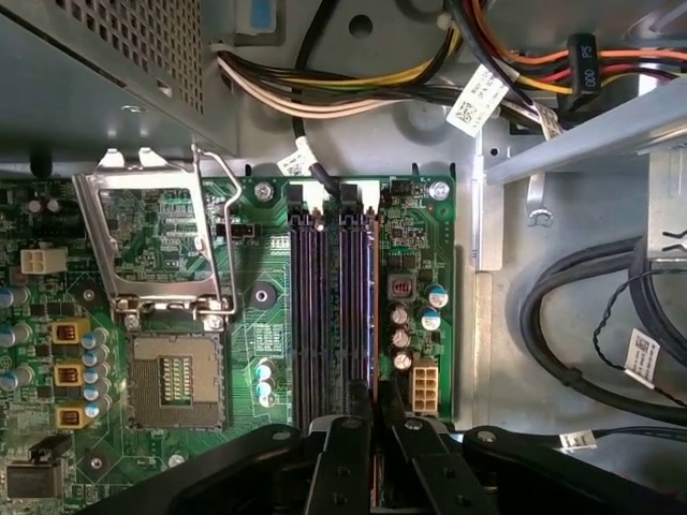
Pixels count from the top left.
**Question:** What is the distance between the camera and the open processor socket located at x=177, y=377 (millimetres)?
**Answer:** Roughly 180 millimetres.

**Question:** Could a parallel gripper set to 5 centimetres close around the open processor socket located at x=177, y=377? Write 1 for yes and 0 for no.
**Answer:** 1

